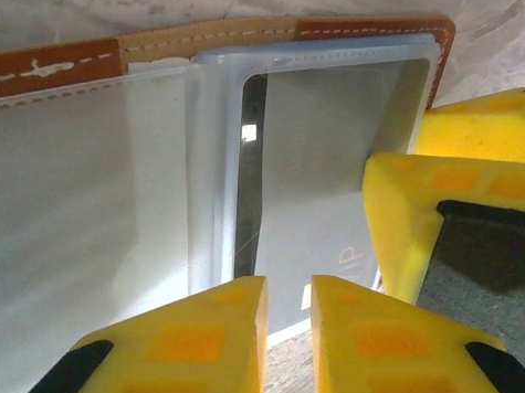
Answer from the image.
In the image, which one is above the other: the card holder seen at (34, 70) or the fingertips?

the card holder seen at (34, 70)

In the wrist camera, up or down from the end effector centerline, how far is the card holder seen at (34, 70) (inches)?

up: 2

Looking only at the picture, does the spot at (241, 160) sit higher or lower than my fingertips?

higher

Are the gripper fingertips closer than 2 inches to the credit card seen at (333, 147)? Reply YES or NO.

YES

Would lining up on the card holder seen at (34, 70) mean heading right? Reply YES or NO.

NO

